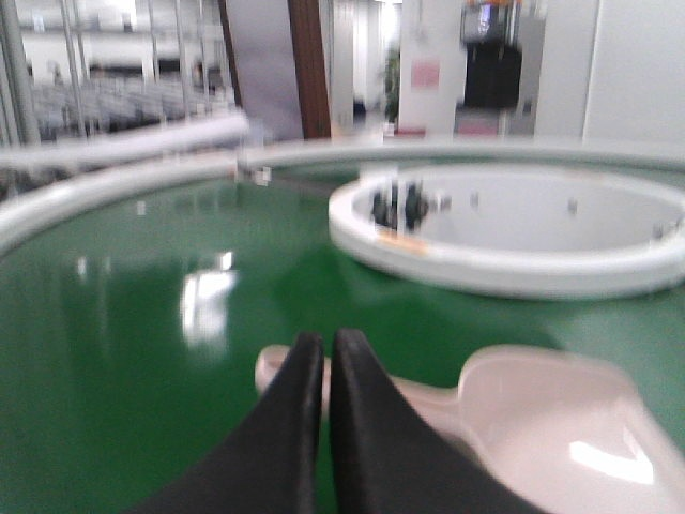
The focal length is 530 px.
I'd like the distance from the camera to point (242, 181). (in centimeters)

125.8 cm

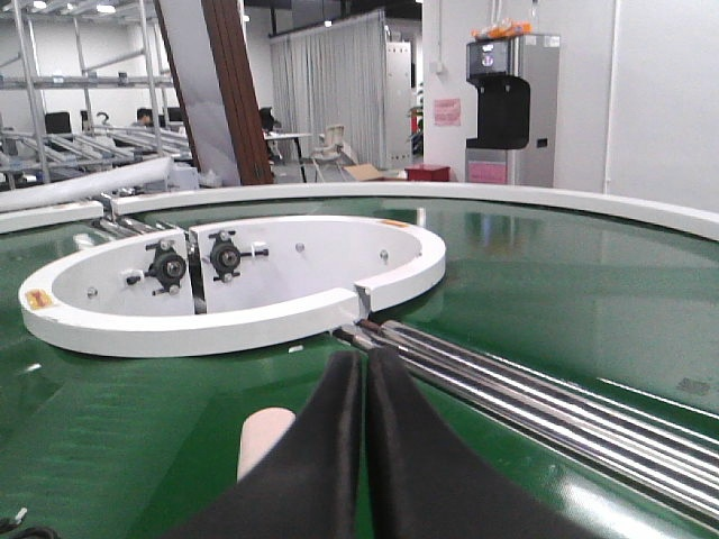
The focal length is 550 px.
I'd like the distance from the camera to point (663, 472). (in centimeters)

40.0 cm

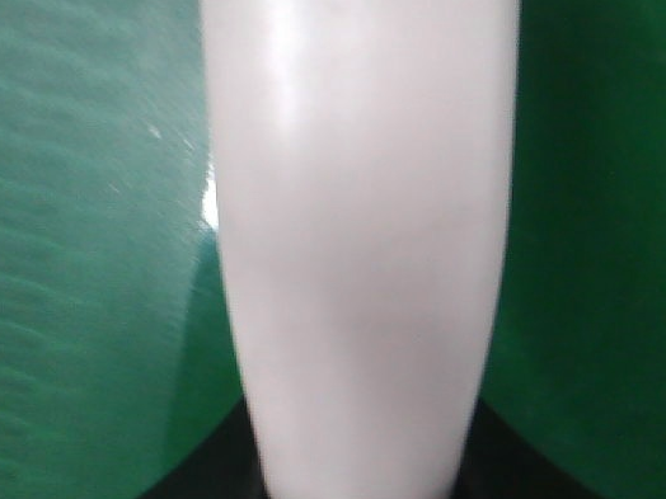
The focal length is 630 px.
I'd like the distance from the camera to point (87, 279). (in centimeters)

26.8 cm

